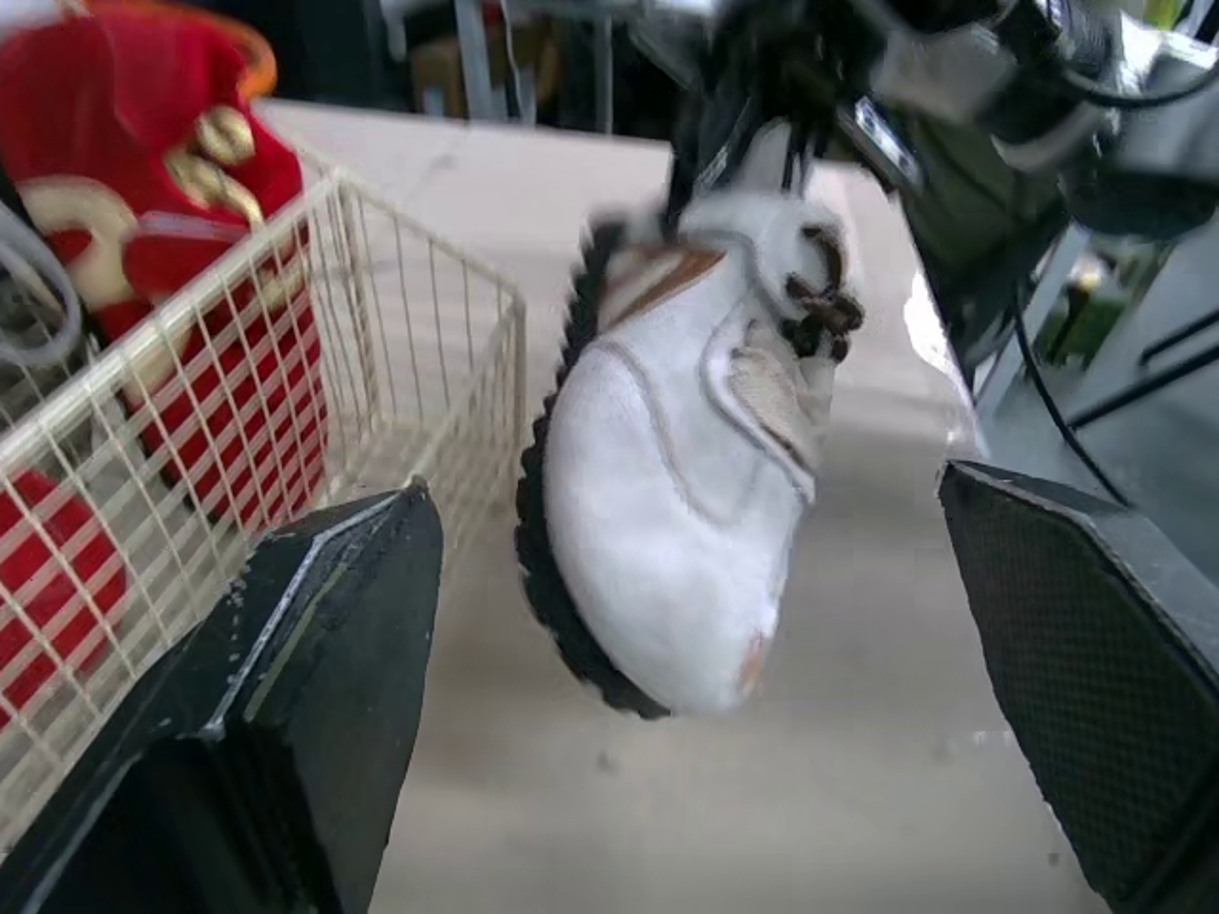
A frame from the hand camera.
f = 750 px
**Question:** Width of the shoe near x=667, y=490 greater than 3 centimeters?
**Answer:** yes

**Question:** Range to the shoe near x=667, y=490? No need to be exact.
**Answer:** I'd say 15 centimeters.

